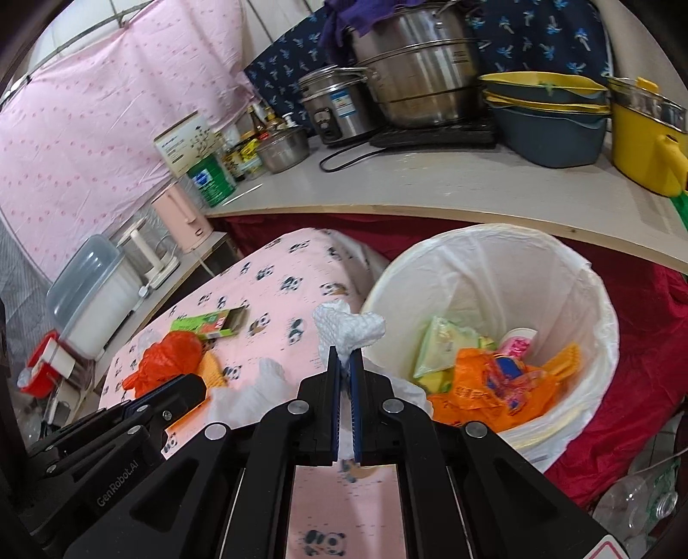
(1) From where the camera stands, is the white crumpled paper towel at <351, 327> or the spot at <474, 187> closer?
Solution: The white crumpled paper towel at <351, 327>.
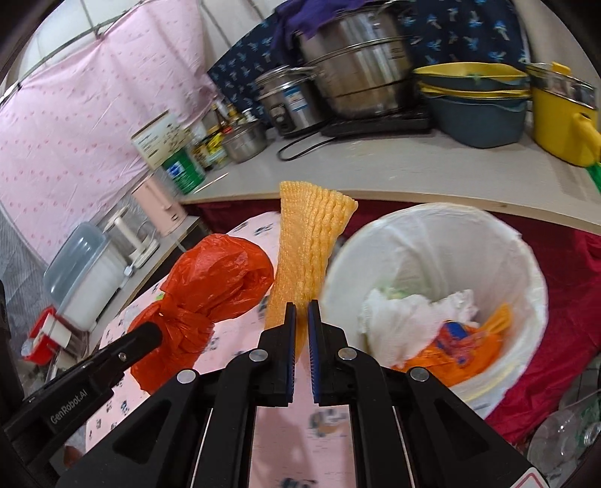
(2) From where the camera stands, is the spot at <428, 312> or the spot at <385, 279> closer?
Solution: The spot at <428, 312>.
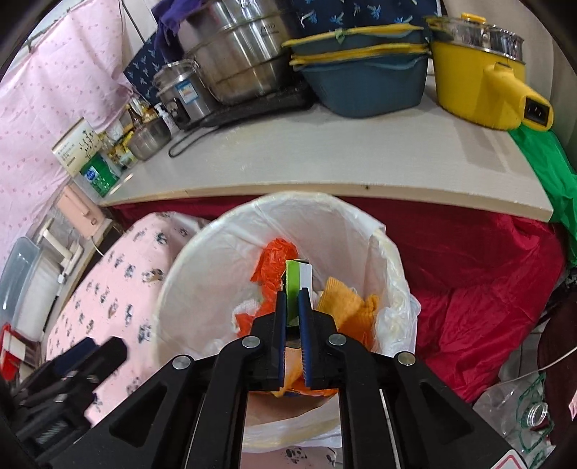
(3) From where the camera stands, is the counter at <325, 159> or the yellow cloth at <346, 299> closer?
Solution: The yellow cloth.
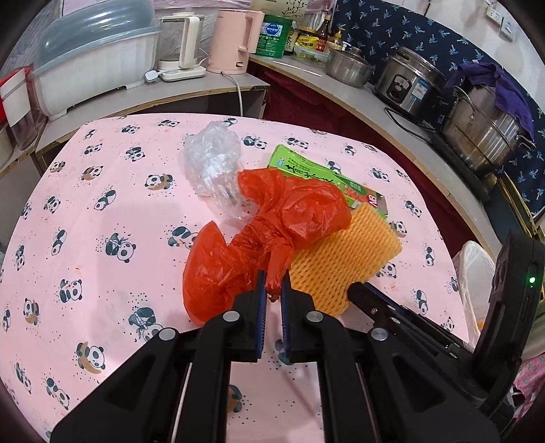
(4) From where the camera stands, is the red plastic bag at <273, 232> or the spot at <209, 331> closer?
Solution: The spot at <209, 331>.
